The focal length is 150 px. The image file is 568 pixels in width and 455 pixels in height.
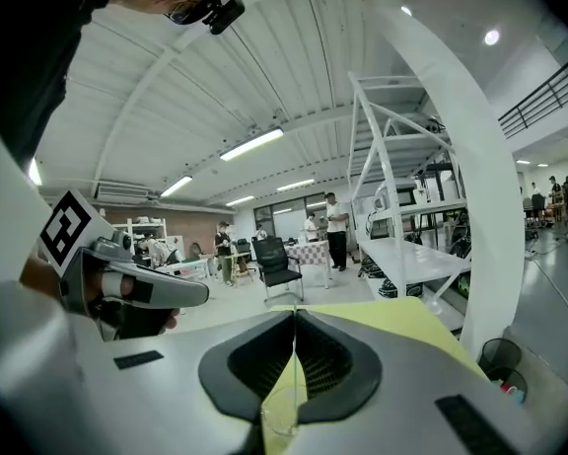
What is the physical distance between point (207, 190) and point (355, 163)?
4.456 m

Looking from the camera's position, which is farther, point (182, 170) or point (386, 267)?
point (182, 170)

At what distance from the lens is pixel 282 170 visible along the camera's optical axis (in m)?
4.210

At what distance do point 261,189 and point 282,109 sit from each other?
2.808m

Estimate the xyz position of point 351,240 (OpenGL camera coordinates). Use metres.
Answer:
(2.411, -0.447, -4.978)

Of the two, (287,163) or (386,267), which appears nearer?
(386,267)

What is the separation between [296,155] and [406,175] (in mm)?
2722

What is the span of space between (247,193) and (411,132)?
15.097 ft

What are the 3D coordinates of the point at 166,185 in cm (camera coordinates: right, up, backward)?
(-321.7, 118.0, -347.1)

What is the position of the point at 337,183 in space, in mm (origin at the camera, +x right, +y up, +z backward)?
(1728, 1461, -4563)

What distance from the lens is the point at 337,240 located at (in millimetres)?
2989

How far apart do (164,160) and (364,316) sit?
3830 mm

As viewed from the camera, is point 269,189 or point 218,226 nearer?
point 218,226

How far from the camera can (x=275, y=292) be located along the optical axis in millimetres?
2453

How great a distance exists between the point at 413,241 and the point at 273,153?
3.253m

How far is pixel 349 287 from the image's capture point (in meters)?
2.056

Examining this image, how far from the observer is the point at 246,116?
6.061 feet

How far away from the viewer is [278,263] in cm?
217.5

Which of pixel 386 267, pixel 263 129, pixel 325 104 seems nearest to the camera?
pixel 386 267

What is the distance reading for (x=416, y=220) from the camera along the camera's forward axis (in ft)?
15.452

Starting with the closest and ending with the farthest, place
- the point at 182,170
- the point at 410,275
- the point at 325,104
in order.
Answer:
the point at 410,275, the point at 325,104, the point at 182,170

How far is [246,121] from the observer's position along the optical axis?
2144 mm

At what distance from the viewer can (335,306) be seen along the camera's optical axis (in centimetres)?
53.4
